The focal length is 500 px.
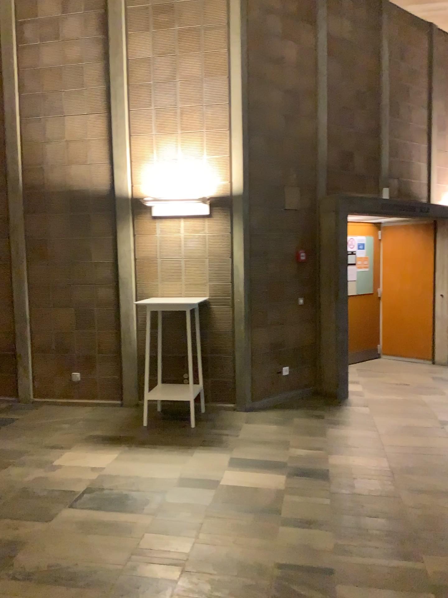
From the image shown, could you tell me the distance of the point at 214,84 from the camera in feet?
16.1

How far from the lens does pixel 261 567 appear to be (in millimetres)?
2506

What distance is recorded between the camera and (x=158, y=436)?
4.34m

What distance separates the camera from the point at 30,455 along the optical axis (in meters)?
3.95

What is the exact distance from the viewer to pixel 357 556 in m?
2.59

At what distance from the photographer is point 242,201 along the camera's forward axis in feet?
16.2

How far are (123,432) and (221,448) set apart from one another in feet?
3.15

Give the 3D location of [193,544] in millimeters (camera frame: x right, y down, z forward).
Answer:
(-161, 1375, 2707)

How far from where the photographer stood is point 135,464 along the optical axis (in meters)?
3.75

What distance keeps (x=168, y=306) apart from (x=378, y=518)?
2.58 metres

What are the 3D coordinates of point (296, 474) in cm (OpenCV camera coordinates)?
(53, 131, 357)

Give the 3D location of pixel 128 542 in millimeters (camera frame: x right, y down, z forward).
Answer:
(-524, 1378, 2738)

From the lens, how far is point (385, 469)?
11.9ft

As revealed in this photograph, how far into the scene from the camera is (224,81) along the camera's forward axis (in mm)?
4902

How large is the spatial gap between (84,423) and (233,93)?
350cm

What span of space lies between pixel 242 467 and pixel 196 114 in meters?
3.36

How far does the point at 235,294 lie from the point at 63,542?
2.78m
